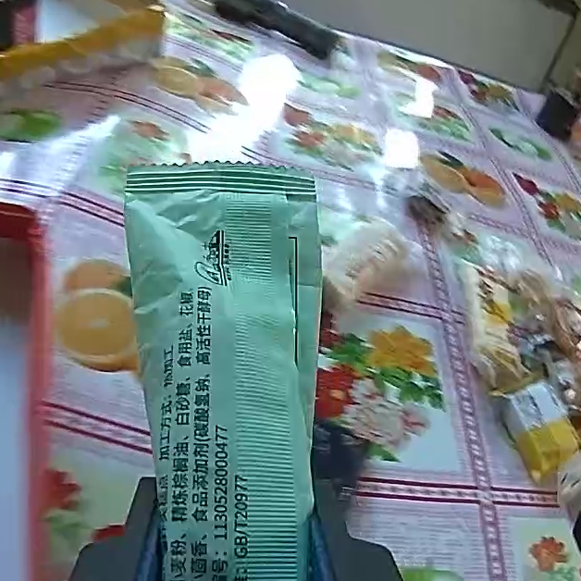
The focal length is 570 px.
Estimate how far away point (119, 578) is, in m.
0.083
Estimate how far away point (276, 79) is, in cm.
47.1
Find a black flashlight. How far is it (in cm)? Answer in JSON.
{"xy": [278, 13], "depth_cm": 54.0}
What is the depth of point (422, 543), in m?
0.230
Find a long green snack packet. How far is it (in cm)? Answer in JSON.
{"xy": [231, 369], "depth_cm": 11.1}
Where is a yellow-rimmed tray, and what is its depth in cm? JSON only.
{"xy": [55, 51], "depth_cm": 30.8}
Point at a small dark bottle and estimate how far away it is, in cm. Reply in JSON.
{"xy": [562, 105], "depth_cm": 55.9}
